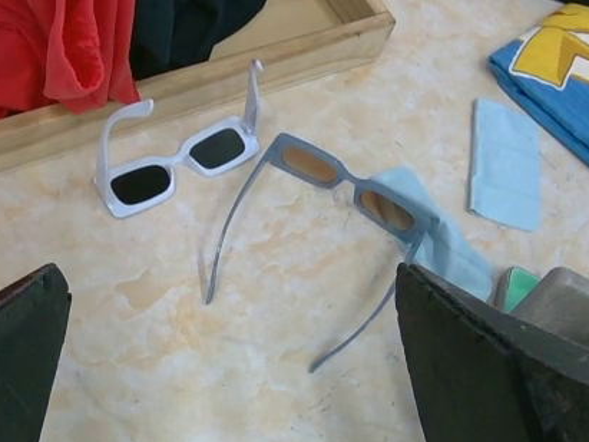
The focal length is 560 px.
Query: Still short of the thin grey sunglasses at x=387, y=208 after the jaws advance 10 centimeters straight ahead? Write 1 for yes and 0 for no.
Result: 1
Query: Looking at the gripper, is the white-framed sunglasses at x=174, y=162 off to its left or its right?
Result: left
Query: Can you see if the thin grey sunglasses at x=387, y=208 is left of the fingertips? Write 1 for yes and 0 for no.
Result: 0
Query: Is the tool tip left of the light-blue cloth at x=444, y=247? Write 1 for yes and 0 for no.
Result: 1
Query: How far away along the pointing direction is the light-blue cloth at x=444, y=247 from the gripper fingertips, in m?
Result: 0.192 meters
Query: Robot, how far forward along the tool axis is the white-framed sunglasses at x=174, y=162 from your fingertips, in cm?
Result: 26.2 centimeters
